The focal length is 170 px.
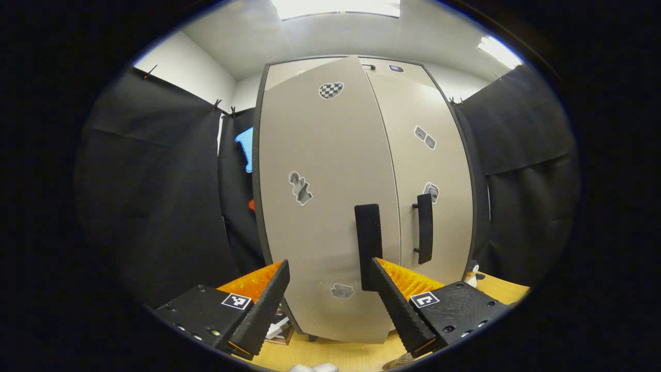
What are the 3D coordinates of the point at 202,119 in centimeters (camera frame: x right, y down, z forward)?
(-73.7, -45.1, 66.2)

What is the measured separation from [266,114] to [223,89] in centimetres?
162.9

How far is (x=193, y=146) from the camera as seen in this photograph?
0.62m

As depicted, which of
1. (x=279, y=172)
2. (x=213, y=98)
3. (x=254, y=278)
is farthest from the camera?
(x=213, y=98)

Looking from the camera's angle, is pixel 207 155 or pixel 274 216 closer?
pixel 274 216

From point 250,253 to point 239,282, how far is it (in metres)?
0.94

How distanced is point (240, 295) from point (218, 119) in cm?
114.7

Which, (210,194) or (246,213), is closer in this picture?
(210,194)

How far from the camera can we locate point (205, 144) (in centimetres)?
70.6

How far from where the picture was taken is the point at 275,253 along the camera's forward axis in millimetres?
284

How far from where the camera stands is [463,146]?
284mm

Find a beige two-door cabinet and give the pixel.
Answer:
(413, 154)

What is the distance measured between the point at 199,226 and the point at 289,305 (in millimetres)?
654

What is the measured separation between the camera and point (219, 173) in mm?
824

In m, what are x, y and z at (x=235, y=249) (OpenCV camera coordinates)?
(-0.570, 0.419, 0.812)

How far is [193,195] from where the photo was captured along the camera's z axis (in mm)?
609

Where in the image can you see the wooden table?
(330, 353)

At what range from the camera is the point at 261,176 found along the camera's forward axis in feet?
0.99

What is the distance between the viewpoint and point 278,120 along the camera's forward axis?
11.30 inches
